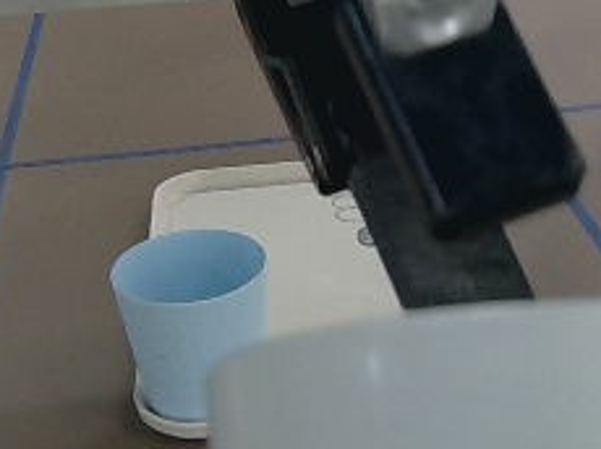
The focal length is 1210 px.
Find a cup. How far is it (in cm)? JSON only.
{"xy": [184, 340], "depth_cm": 58.1}
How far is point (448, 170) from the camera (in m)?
0.186
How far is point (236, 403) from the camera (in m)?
0.151
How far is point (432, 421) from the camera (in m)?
0.135
